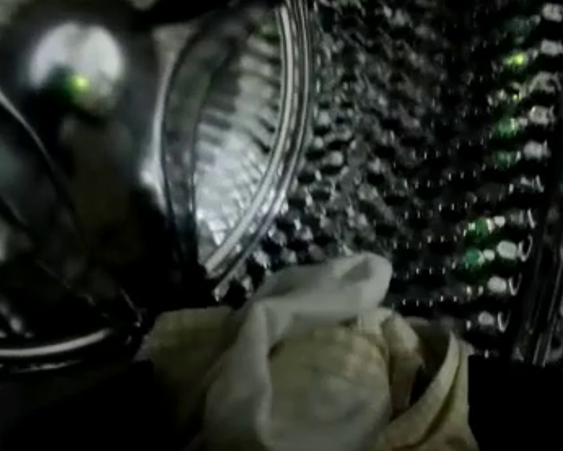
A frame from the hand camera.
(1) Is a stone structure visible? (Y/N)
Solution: N
(2) Work out how far point column 414, row 90 is from the camera's viewpoint. Answer in centimeters. Tell me briefly.
Solution: Close to 21.2 cm.
